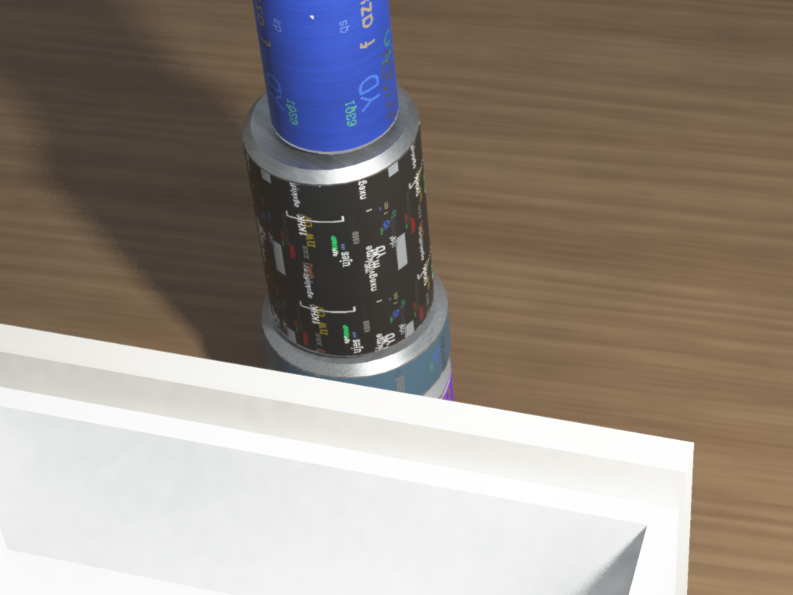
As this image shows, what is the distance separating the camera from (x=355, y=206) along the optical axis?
831 mm

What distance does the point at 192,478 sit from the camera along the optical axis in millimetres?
686

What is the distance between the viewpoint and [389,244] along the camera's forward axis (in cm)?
85.4

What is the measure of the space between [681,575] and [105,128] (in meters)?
0.57

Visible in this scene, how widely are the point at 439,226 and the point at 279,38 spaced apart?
0.935 feet

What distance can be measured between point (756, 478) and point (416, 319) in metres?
0.17

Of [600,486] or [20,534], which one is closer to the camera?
[600,486]

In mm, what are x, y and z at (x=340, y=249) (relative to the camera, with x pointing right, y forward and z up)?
(-23, 846, 20)

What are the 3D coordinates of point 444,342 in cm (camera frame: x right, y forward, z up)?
(2.2, 92.2, -2.1)

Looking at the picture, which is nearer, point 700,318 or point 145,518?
point 145,518

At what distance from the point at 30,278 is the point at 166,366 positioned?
1.313 ft

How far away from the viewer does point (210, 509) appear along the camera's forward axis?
2.283ft

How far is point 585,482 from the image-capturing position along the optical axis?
64.0cm

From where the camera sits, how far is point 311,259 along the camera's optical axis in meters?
0.85

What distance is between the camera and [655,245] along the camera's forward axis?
1034 mm

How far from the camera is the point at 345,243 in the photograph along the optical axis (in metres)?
0.84

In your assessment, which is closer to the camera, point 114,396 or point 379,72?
point 114,396
